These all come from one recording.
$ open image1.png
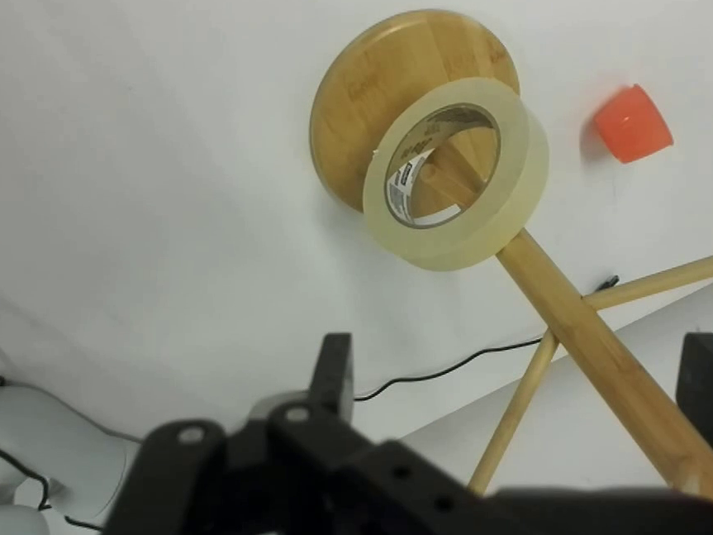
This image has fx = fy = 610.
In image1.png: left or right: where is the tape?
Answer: Right.
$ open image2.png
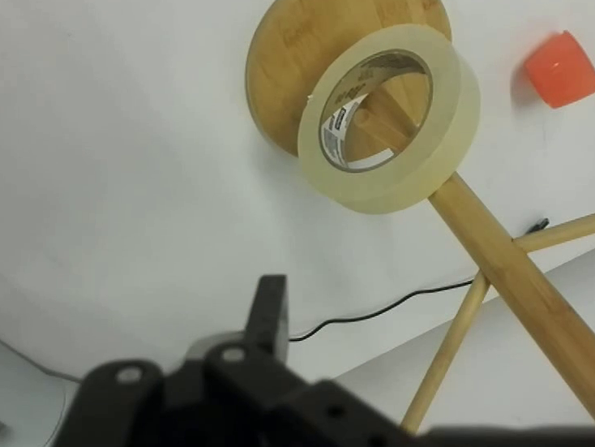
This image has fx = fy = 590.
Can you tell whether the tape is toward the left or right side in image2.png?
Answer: Right.
